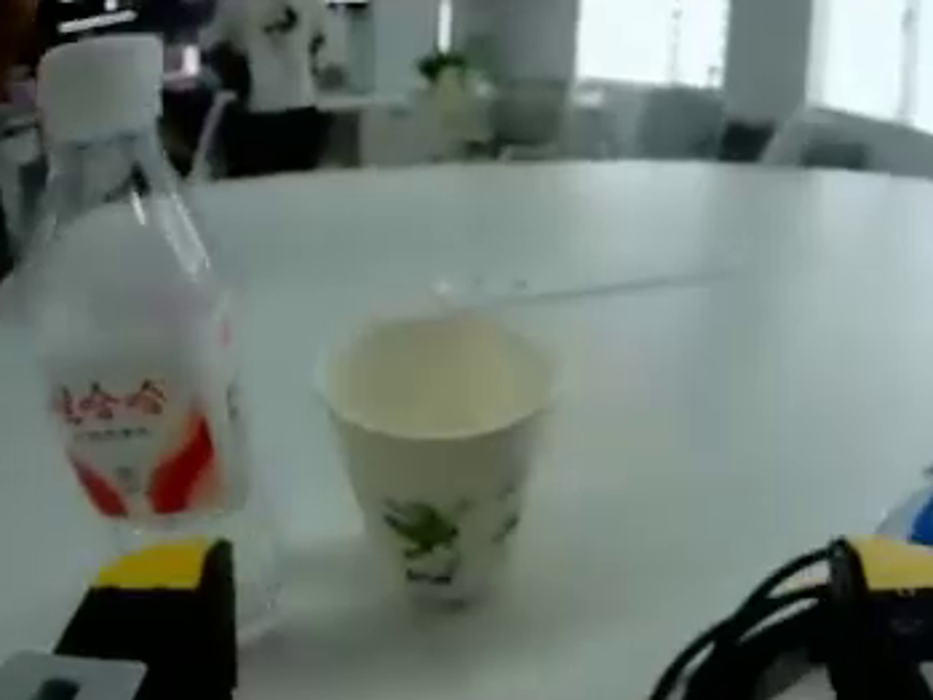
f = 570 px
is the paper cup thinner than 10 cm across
Yes
